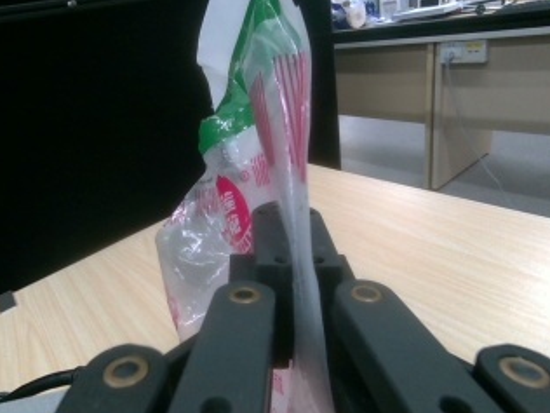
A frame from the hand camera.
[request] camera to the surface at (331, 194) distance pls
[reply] 0.612 meters.
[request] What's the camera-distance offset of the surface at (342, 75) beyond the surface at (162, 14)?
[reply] 1.167 meters.
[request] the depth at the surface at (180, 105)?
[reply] 0.804 meters.
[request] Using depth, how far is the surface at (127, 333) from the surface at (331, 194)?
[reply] 0.364 meters.
